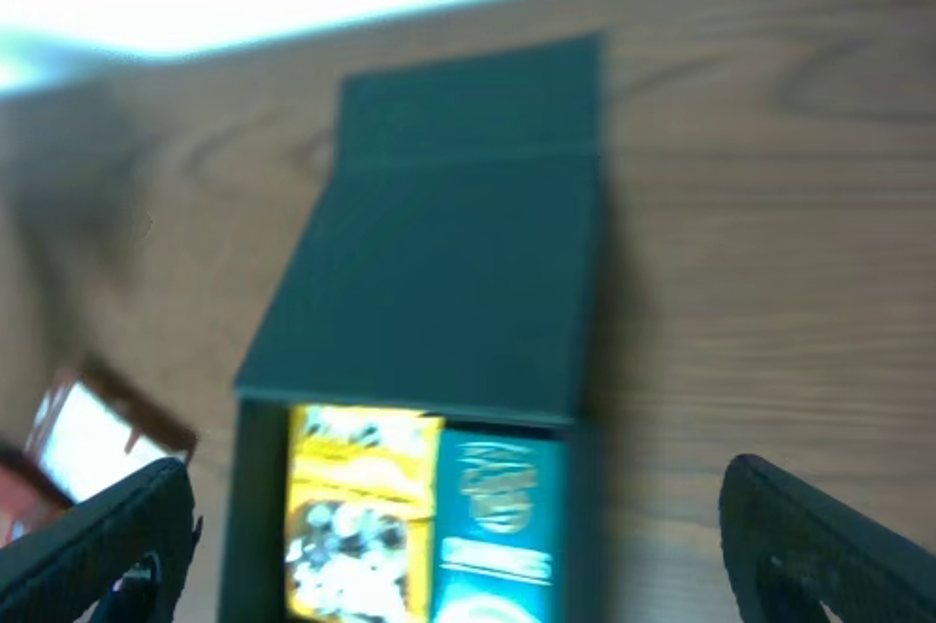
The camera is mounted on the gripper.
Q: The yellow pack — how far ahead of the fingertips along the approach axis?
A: About 22.4 cm.
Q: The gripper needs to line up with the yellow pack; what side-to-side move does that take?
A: 5.3 cm to the left.
